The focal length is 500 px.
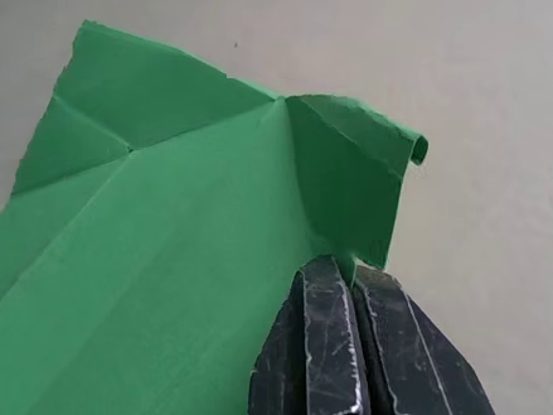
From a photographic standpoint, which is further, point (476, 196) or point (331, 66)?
point (331, 66)

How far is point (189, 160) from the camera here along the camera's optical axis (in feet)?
0.469

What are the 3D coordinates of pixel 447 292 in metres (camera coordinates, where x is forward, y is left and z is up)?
(0.101, -0.036, -0.018)

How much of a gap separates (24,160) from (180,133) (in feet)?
0.149

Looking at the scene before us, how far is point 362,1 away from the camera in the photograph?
0.531 ft

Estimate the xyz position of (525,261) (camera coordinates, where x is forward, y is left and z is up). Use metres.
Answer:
(0.098, -0.051, -0.011)

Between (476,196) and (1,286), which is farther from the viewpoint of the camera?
(1,286)

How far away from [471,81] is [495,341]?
0.224ft

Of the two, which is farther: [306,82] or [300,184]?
[306,82]

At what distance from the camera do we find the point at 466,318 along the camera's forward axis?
0.319ft

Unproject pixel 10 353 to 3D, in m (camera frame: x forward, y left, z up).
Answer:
(0.123, 0.065, -0.036)

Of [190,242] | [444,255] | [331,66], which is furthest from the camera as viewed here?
[331,66]

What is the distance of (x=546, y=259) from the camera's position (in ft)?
0.316

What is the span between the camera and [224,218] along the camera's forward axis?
0.128m

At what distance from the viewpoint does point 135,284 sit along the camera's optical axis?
126 millimetres

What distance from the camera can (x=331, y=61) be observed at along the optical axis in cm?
15.0

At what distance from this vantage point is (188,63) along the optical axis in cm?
16.2

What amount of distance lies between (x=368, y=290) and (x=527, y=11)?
0.326 ft

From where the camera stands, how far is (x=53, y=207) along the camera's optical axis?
5.59 inches

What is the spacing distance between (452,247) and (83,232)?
9.6 cm

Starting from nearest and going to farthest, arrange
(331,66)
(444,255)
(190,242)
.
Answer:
1. (444,255)
2. (190,242)
3. (331,66)

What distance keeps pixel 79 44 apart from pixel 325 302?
142mm

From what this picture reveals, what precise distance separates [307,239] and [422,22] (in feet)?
0.258
